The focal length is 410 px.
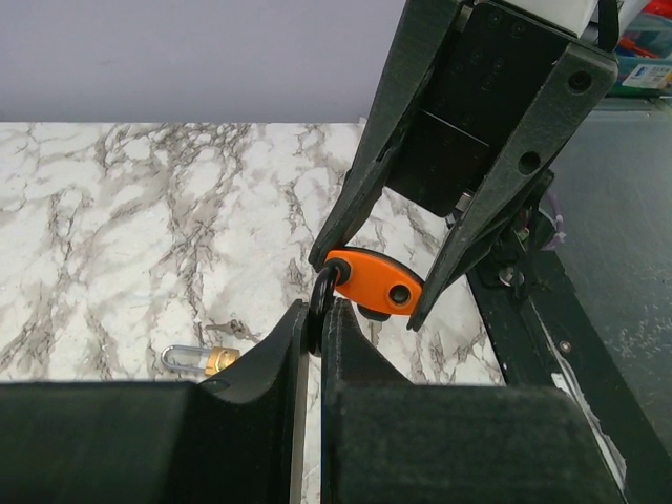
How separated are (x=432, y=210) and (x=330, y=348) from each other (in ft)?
0.485

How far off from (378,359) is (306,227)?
1.471 feet

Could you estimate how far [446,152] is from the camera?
20.4 cm

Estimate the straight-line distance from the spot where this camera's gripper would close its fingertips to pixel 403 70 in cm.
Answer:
10.4

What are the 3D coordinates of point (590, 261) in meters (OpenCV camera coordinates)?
(0.321, 0.006, 0.523)

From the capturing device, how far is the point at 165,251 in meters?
0.489

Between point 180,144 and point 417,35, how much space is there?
54.2 cm

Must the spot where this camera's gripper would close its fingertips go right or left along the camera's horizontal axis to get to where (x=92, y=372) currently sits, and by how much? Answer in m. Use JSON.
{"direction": "left", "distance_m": 0.228}

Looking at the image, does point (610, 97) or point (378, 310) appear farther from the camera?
point (610, 97)

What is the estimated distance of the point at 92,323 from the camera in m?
0.420

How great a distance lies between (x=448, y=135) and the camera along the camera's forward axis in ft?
0.650

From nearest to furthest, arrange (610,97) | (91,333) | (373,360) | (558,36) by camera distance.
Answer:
(373,360), (558,36), (91,333), (610,97)

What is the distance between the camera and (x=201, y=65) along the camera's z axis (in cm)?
64.2

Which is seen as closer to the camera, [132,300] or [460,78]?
[460,78]

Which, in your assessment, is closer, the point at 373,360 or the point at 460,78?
the point at 373,360

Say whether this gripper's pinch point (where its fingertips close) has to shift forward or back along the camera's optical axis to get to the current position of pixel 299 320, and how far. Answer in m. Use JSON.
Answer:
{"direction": "back", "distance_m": 0.032}

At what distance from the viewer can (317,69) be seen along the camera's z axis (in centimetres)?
66.3

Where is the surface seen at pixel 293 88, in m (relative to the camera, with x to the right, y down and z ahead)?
(-0.077, -0.281, 0.683)

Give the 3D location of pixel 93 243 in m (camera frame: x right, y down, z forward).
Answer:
(-0.294, -0.017, 0.489)

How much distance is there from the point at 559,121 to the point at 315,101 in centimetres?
60.1

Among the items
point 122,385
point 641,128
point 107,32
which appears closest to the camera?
point 122,385

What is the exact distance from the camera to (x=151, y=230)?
0.509 metres

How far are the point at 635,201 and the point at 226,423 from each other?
2.413ft

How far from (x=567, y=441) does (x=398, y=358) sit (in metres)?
0.401

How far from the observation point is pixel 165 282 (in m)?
0.460

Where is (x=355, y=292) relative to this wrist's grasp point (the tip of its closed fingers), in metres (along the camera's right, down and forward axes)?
(0.014, -0.004, 0.020)

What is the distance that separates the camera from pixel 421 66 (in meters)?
0.168
